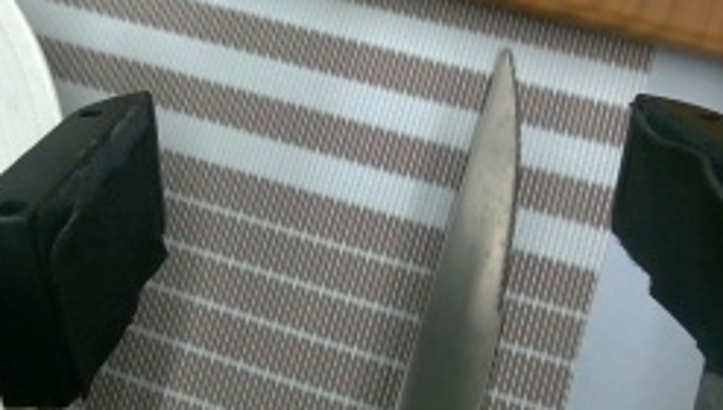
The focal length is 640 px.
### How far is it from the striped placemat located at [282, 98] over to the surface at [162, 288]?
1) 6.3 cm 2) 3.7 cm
1)

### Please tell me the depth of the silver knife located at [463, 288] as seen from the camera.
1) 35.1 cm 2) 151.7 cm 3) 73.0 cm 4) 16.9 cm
4)

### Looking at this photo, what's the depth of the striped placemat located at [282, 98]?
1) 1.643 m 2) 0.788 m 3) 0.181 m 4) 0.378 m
3)

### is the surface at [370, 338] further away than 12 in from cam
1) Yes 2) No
2)

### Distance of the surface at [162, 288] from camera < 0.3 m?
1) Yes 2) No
1)

